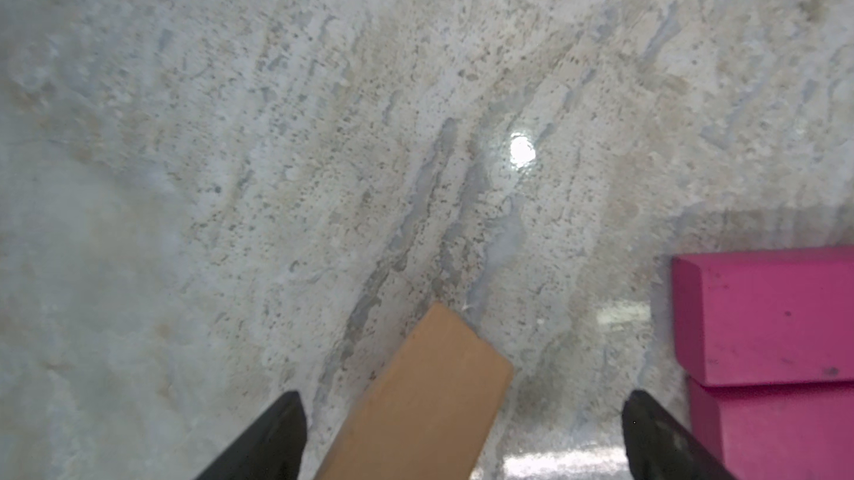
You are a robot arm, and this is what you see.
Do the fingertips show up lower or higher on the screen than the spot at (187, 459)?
In the shot, the fingertips appear higher than the spot at (187, 459).
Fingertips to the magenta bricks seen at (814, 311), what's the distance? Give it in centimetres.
About 8.8 centimetres straight-line.
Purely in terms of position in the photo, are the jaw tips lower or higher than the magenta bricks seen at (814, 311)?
The jaw tips are lower in the photo.
